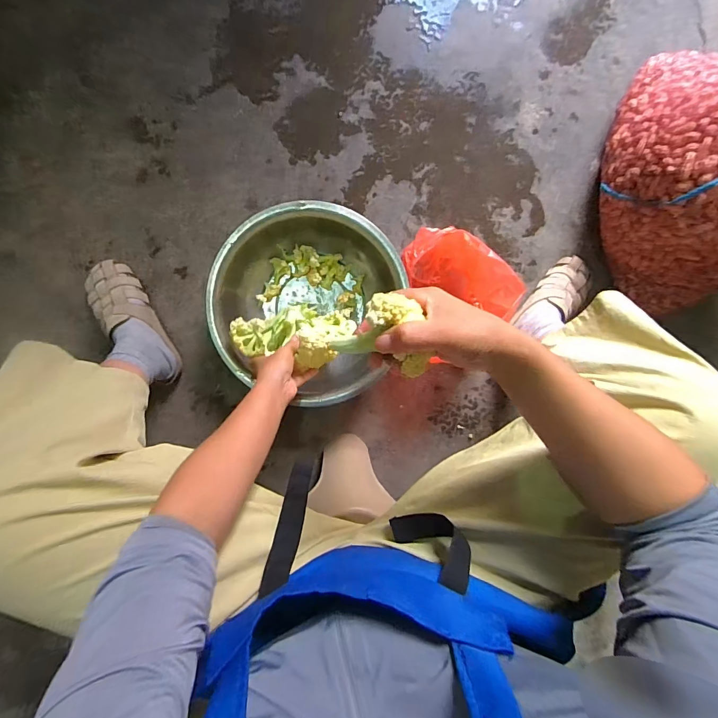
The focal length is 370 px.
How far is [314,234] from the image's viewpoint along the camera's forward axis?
0.72m

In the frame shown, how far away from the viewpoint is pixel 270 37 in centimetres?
68.4

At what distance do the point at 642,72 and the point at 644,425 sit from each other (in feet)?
2.41

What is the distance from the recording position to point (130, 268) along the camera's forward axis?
2.317 ft

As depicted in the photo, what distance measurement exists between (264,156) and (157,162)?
0.20 m

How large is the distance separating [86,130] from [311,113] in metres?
0.41

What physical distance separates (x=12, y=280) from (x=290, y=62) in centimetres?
67.6

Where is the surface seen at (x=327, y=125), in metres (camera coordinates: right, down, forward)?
(-0.060, -0.444, 0.711)

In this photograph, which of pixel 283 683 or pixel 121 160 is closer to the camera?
pixel 283 683

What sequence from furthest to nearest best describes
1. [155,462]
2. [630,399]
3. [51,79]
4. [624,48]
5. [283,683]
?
[624,48]
[51,79]
[155,462]
[630,399]
[283,683]

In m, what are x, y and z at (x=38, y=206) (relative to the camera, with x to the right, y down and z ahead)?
(-0.600, -0.286, 0.700)

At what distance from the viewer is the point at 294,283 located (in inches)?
29.44

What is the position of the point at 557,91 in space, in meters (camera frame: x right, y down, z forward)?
(0.391, -0.527, 0.735)

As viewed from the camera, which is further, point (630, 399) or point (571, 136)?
point (571, 136)

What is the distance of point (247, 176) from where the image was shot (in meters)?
0.72

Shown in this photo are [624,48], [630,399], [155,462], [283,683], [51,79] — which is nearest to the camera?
[283,683]

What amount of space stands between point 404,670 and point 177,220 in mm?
761

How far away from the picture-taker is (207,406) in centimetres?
75.9

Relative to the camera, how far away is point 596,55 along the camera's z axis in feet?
2.38

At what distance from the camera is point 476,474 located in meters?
0.44

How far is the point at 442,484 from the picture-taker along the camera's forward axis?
18.15 inches

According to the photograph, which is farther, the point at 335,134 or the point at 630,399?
the point at 335,134

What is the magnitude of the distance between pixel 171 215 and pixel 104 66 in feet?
0.86
